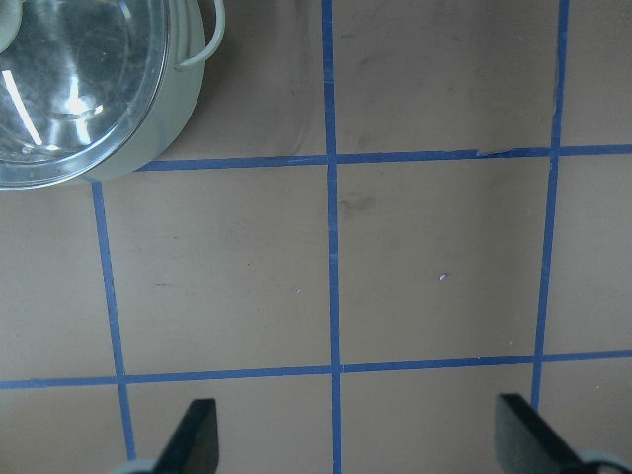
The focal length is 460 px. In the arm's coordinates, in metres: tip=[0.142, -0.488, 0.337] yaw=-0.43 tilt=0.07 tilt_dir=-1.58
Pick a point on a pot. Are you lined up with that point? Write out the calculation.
Pot: pixel (102, 78)
Where the gripper would land: (321, 242)
Offset right in the image ≈ -0.175 m
Offset up in the image ≈ 0.153 m
Image right, in the arm's axes = (cos(yaw), sin(yaw)) = (cos(-0.43), sin(-0.43)) = (0.909, -0.417)
Image up, in the arm's axes = (-sin(yaw), cos(yaw)) = (0.417, 0.909)
Move = offset right * image right + offset up * image up = -0.175 * (0.909, -0.417) + 0.153 * (0.417, 0.909) = (-0.095, 0.212) m
New position = tip + move = (0.142, -0.488) + (-0.095, 0.212) = (0.047, -0.276) m
Distance to move = sqrt((-0.095)^2 + 0.212^2) = 0.232 m
Lined up (within 0.02 m)? 0.232 >= 0.02, so no
